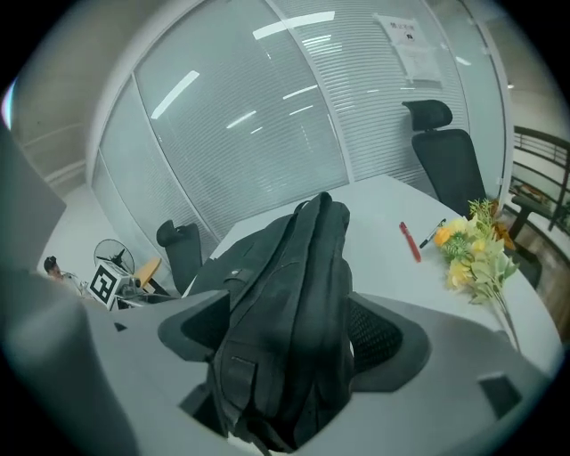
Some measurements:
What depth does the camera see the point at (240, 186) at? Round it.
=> Approximately 80 cm.
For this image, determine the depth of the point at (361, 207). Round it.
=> Approximately 49 cm.
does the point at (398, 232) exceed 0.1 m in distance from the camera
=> Yes.
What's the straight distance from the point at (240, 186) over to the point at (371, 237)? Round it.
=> Approximately 75 cm.
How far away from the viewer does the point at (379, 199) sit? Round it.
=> Approximately 48 cm.
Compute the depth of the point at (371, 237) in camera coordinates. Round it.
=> Approximately 35 cm.
